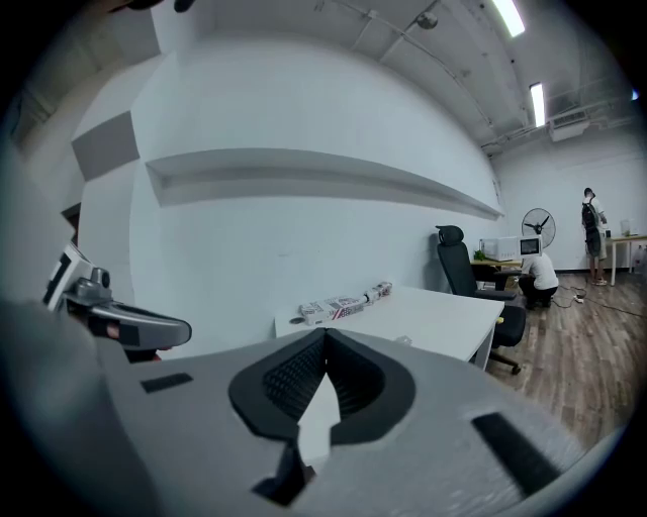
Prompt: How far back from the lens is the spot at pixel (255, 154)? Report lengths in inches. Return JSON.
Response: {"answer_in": 22.0}

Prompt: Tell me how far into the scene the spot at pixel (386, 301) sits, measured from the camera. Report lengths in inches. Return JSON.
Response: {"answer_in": 28.3}

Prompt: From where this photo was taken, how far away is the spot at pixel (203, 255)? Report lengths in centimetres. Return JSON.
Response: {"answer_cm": 57.5}

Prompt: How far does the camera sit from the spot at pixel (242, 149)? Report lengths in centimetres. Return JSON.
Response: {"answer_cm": 50.7}

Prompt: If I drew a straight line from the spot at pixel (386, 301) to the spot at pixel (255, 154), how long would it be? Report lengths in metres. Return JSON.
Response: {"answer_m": 0.921}

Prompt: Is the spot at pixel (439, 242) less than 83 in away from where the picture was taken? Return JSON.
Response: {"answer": true}

